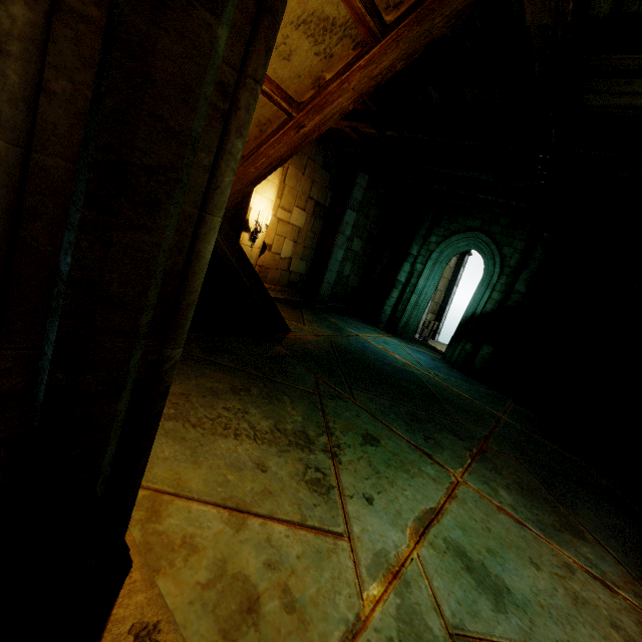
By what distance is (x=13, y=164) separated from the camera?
2.24ft

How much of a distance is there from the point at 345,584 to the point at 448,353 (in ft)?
32.2

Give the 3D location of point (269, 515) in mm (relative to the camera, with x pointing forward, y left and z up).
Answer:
(2615, 421, -1581)

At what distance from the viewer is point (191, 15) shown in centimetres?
72

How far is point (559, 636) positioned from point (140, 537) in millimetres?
3314

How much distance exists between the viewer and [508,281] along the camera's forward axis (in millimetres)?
10023

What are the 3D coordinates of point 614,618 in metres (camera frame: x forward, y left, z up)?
(2.97, -2.72, -2.75)

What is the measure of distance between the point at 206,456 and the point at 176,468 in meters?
0.30

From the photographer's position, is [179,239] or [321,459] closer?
[179,239]

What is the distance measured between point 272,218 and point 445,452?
23.5 ft

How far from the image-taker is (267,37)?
0.94m

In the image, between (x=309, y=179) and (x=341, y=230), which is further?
(x=341, y=230)

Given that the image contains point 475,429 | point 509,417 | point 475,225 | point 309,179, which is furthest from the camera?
point 475,225

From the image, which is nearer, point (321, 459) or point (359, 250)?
point (321, 459)

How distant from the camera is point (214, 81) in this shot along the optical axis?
858 mm

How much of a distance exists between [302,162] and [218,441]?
8.22 meters

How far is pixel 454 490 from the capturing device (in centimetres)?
396

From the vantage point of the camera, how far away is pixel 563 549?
3666 millimetres

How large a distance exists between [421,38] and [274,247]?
6.96 metres

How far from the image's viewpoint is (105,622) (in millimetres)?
1164

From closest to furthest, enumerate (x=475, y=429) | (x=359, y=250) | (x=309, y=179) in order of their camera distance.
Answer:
(x=475, y=429) < (x=309, y=179) < (x=359, y=250)

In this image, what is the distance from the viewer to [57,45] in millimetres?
675

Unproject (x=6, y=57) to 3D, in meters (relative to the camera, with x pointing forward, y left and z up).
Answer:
(0.62, 0.60, 0.51)
